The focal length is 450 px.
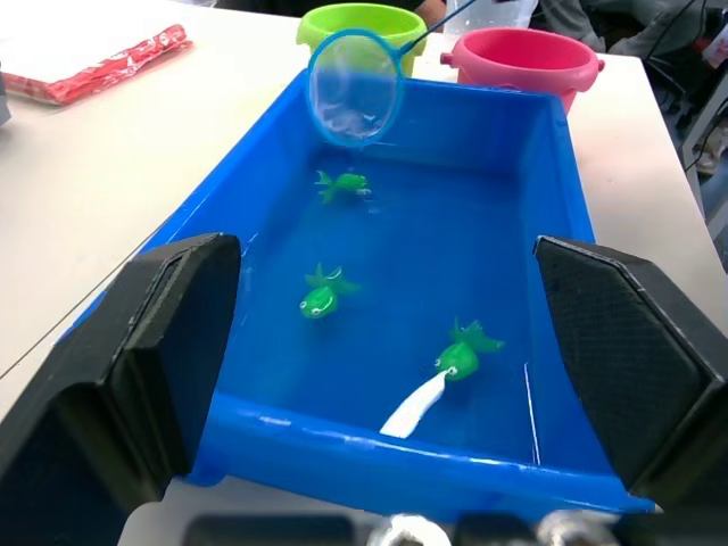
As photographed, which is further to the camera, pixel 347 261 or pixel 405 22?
pixel 405 22

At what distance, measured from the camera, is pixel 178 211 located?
214 millimetres

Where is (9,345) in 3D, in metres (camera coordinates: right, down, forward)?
(-0.198, 0.040, 0.245)

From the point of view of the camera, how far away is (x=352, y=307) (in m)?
0.248

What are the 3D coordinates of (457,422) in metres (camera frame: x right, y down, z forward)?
(0.042, 0.068, 0.202)

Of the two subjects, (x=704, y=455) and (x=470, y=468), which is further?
(x=470, y=468)

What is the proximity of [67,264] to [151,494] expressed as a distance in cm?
28.4

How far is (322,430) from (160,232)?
124 mm

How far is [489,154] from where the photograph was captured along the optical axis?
33.8 centimetres

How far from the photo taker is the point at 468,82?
342mm

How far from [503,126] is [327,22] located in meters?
0.202

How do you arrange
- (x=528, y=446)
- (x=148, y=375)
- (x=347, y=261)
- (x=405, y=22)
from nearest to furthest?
(x=148, y=375), (x=528, y=446), (x=347, y=261), (x=405, y=22)

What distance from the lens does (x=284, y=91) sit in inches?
11.91

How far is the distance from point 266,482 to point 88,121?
17.30 inches

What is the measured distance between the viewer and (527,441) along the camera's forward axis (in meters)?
0.196

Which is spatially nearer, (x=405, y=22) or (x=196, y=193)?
(x=196, y=193)

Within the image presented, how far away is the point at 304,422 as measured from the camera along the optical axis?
0.462 feet

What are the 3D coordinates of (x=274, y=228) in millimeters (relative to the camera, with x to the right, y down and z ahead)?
(-61, -30, 298)

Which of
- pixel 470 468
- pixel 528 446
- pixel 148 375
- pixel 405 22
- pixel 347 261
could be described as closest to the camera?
pixel 148 375

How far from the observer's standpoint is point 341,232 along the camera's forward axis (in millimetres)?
297

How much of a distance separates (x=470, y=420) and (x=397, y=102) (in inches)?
8.35

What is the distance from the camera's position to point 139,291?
0.064m

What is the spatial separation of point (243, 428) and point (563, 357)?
0.327ft
